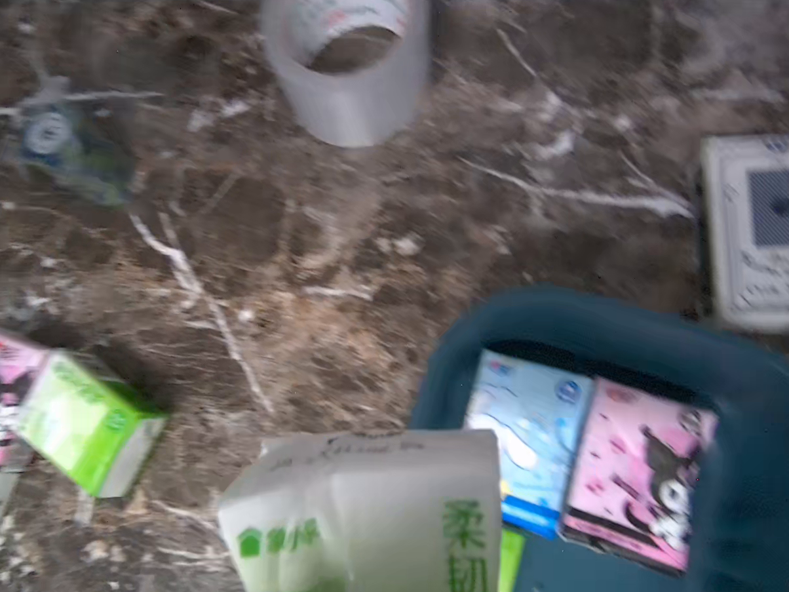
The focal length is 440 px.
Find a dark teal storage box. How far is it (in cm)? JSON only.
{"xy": [779, 495], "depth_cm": 19.1}
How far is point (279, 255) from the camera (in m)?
0.28
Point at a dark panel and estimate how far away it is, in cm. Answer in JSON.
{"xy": [785, 229], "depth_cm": 22.1}
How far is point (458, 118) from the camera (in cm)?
28.3
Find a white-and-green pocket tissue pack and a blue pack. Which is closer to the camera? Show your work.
White-and-green pocket tissue pack: pixel (368, 565), depth ≈ 7.4 cm
Blue pack: pixel (533, 440), depth ≈ 21.1 cm
Comparison: 7.4 < 21.1
Closer to the camera: white-and-green pocket tissue pack
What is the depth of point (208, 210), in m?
0.30
